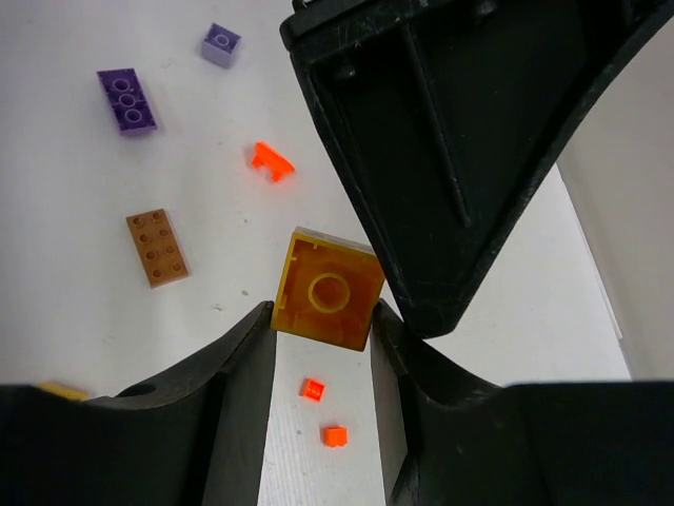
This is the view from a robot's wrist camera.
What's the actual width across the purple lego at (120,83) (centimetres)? I'd estimate 3.0 centimetres.
